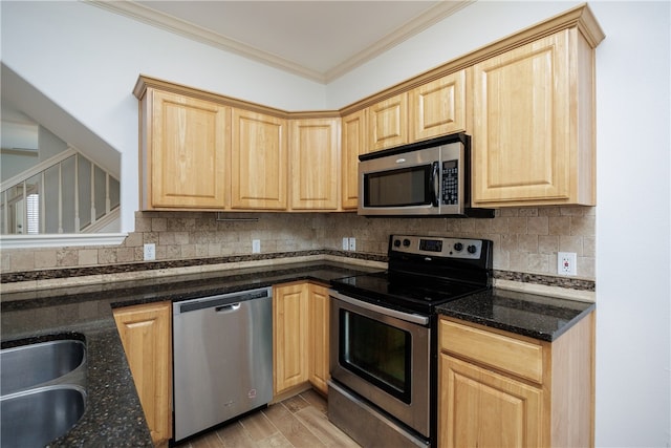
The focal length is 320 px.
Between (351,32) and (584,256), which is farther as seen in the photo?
(351,32)

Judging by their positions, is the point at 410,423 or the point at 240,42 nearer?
the point at 410,423

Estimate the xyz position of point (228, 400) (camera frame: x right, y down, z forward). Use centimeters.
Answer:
(-67, 110, 204)

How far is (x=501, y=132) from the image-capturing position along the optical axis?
1620 mm

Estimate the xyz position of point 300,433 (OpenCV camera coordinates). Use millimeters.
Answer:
(-219, 1308, 2025)

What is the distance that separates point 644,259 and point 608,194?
0.33m

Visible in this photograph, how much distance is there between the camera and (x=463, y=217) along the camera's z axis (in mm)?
1939

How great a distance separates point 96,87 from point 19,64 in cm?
36

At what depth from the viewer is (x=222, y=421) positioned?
2.02 m

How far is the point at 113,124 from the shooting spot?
216 centimetres

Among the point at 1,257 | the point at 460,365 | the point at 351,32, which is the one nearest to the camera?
the point at 460,365

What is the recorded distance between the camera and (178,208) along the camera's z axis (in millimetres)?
2109

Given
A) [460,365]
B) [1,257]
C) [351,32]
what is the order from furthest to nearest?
[351,32], [1,257], [460,365]

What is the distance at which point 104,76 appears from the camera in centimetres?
212

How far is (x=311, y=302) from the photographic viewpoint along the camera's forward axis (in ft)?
7.86

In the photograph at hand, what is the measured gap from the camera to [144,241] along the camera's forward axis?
224 centimetres

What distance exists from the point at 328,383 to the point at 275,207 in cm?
133

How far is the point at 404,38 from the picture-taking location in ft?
8.25

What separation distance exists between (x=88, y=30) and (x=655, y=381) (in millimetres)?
3637

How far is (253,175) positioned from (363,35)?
1395 millimetres

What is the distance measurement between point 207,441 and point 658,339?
7.90 feet

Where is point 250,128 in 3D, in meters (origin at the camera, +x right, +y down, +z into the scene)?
(-0.63, -0.71, 2.41)

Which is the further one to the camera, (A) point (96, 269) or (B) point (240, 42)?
(B) point (240, 42)
